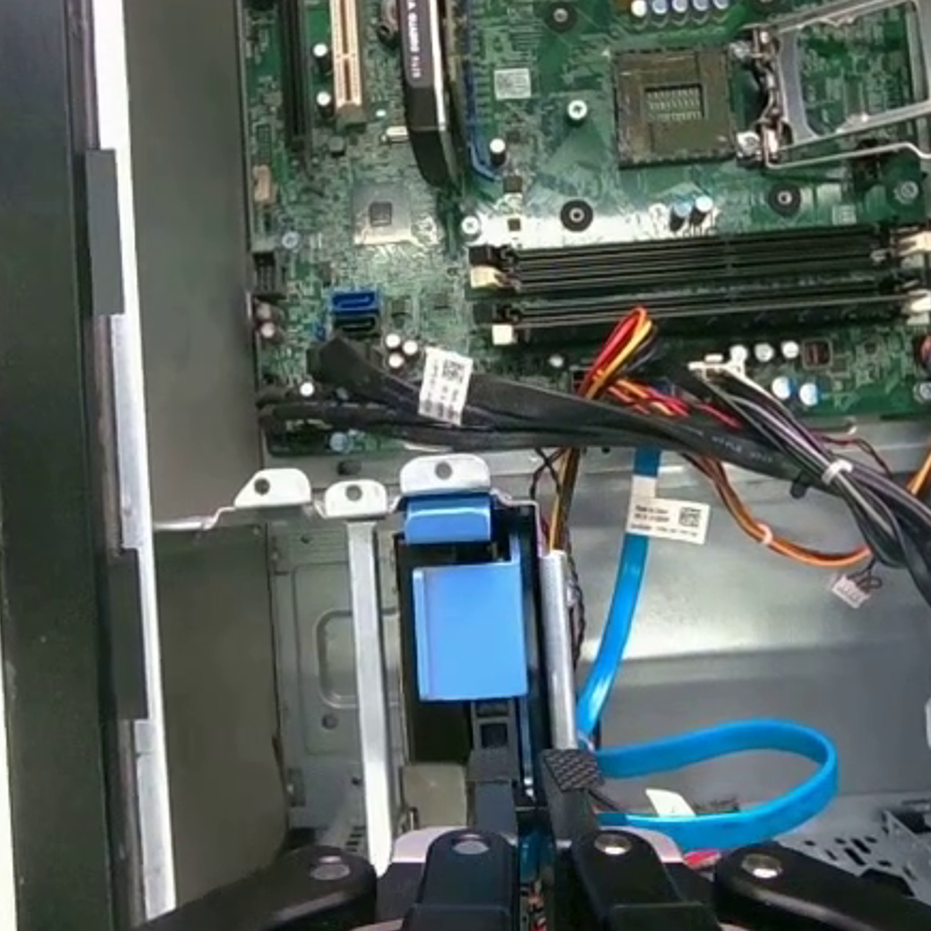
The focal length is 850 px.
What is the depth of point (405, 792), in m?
0.171
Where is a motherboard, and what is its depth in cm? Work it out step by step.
Location: (516, 144)
Opposite edges: (249, 178), (923, 178)
Apparent size = 923 − 249 = 674 px
True size ≈ 24.4 cm
Depth = focal length × true size ÷ apparent size = 850 × 24.4 ÷ 674 = 30.8 cm
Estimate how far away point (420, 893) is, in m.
0.105
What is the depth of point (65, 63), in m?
0.157
